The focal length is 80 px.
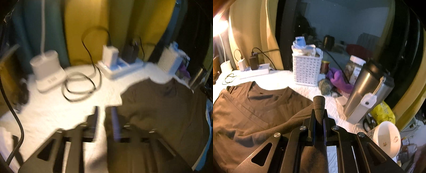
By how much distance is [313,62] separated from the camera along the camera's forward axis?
245 millimetres

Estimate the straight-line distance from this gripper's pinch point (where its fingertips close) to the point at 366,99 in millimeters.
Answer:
91

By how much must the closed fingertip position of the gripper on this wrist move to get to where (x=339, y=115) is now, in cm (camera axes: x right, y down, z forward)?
(6.2, 3.4, 10.0)

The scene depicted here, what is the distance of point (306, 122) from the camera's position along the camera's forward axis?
93 mm

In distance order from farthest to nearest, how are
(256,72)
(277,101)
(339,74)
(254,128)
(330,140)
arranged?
(256,72)
(339,74)
(277,101)
(254,128)
(330,140)

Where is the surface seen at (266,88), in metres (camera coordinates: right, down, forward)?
(-0.195, -0.010, 0.261)

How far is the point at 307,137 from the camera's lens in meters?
0.07

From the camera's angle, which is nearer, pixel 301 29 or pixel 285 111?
pixel 285 111

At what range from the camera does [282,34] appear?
0.898 ft

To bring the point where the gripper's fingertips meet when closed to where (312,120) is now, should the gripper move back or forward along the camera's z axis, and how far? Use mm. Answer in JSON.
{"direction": "back", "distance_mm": 37}

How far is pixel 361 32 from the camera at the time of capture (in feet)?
1.25

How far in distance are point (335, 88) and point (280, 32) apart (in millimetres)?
343

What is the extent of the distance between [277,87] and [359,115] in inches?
10.93

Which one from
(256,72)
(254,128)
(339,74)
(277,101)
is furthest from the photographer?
(256,72)

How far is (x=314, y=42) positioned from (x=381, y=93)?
16.08 inches

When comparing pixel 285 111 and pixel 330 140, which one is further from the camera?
pixel 285 111

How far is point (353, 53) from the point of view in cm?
47.8

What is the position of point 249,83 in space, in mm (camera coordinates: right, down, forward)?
(-277, -30, 239)

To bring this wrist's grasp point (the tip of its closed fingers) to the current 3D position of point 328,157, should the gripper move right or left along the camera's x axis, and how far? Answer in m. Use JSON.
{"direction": "right", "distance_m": 0.022}

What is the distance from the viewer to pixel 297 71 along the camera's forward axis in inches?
10.67

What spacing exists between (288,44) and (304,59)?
153 millimetres

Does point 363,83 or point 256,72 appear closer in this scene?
point 363,83

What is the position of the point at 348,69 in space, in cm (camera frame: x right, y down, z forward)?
(11.5, -8.3, 29.6)

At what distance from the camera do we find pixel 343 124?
0.21m

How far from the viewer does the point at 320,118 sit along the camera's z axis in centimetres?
10.2

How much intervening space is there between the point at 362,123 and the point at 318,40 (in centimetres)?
43.6

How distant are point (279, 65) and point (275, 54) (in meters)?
0.06
